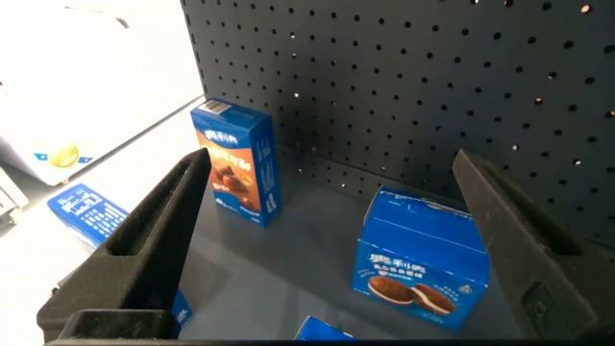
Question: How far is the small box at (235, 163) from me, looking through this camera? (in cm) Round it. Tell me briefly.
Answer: Maybe 36 cm.

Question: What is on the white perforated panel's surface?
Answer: The panel is black, with rows of holes.

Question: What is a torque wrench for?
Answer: A torque wrench tightens a bolt or nut to a set amount of torque.

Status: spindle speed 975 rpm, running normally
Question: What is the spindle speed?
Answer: The spindle speed is 975 rpm.

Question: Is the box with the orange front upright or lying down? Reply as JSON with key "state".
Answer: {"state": "upright"}

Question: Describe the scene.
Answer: Several blue snack boxes sit on a dark shelf in front of a black perforated panel. Two dark gripper fingers reach in from the left and right sides. The area at the upper left is very bright.

